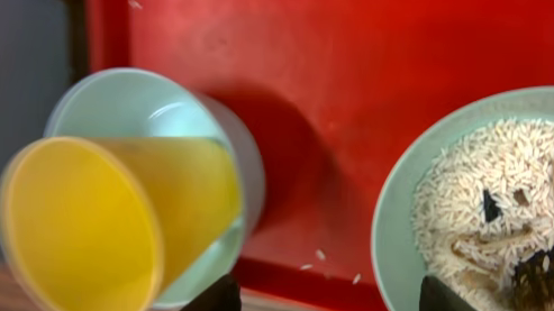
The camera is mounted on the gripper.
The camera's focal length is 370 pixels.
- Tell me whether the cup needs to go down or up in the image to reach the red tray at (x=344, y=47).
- up
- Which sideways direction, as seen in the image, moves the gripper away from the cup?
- right
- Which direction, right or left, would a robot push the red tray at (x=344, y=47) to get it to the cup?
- left
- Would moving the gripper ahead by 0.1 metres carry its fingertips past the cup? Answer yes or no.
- yes
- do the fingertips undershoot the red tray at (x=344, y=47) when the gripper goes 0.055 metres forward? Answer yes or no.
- yes
